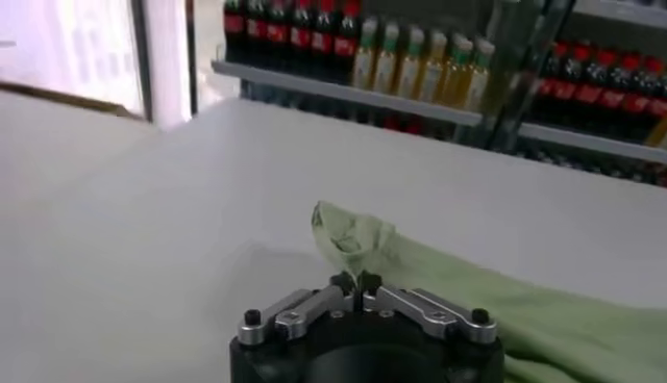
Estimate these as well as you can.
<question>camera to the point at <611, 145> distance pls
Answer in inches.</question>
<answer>42.0 in</answer>
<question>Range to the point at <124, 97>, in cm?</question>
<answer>194.3 cm</answer>
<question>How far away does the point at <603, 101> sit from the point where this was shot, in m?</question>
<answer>1.034 m</answer>
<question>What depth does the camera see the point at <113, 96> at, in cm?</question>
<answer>194.6 cm</answer>
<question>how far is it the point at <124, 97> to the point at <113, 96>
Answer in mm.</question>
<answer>68 mm</answer>
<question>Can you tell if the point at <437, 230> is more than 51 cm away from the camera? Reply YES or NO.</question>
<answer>NO</answer>
